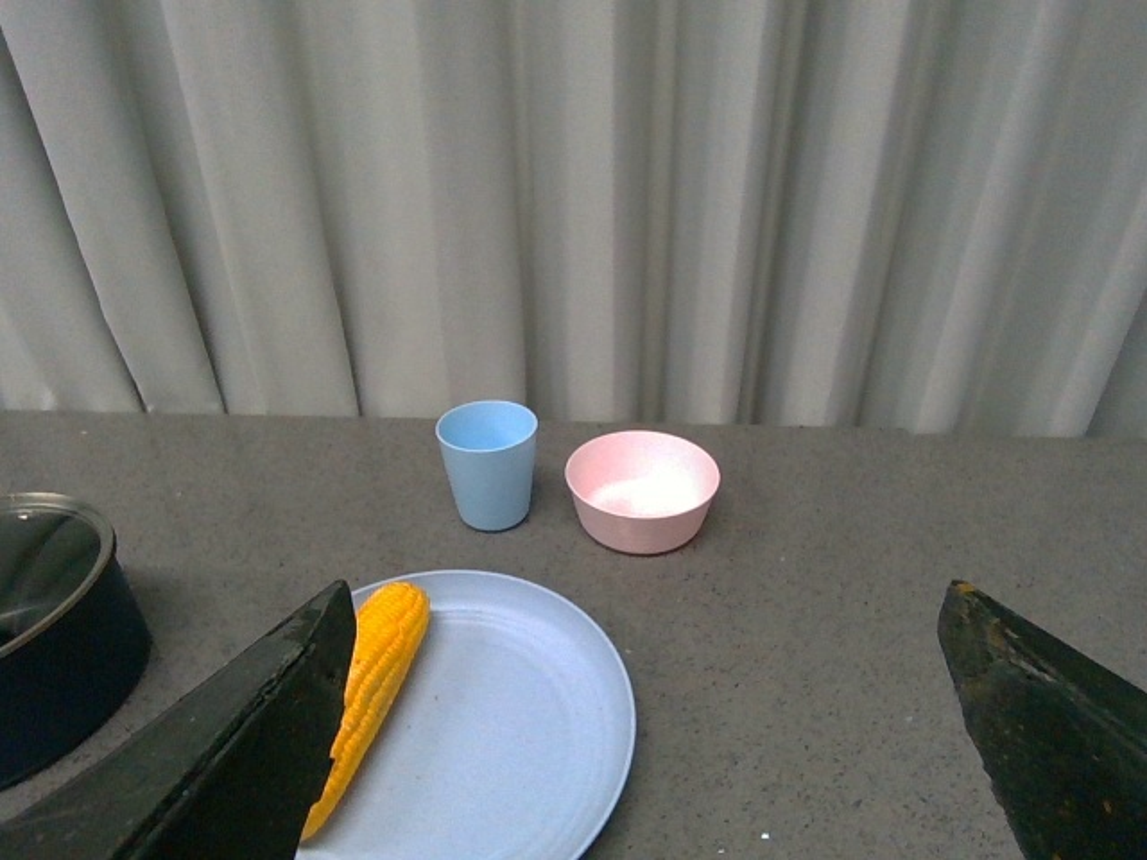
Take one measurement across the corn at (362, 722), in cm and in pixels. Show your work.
Physical size ≈ 13.2 cm
Edge pixels: (339, 803), (403, 583)
Apparent size = sqrt((403 - 339)^2 + (803 - 583)^2) = 229 px
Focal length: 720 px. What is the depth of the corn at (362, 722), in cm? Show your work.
Depth = focal length * physical size / apparent size = 720 * 13.2 / 229 = 41.5 cm
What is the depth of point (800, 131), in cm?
61.2
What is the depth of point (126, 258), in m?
0.645
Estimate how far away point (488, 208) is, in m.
0.625
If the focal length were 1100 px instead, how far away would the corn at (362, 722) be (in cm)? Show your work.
Depth = focal length * physical size / apparent size = 1100 * 13.2 / 229 = 63.4 cm
